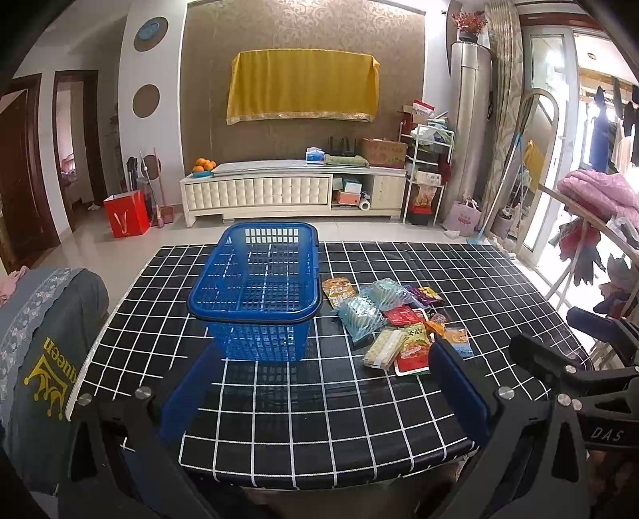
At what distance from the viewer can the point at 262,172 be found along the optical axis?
5.294 ft

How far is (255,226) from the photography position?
0.49m

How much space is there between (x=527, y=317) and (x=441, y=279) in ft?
0.87

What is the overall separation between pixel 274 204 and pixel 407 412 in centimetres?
170.1

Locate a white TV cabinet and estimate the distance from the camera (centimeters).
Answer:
(291, 191), 173.7 centimeters

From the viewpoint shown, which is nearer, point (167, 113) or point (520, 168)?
point (167, 113)

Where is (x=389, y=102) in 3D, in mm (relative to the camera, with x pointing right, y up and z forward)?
(564, 1410, 1682)

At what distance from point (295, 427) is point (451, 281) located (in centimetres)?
50.3

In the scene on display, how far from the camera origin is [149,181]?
65.98 inches

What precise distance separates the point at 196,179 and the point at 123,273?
0.86m

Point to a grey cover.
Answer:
(40, 351)

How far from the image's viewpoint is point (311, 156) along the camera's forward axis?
167.7 centimetres

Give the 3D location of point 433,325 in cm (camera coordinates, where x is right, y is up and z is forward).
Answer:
(19.7, -10.4, 39.9)

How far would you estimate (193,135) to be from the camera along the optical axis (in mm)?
1668

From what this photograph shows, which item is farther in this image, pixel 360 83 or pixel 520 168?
pixel 520 168

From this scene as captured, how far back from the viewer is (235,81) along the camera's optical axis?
137.5 centimetres

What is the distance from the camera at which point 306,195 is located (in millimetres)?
1765

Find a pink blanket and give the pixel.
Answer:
(595, 196)

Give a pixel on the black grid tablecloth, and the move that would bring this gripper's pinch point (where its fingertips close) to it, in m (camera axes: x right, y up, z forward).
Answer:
[319,399], offset (-0.005, -0.155, 0.187)

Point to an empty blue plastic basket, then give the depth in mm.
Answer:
(255, 295), 499 mm

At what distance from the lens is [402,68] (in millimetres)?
1497

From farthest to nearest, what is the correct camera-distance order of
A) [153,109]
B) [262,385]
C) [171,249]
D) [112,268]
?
[153,109], [112,268], [171,249], [262,385]
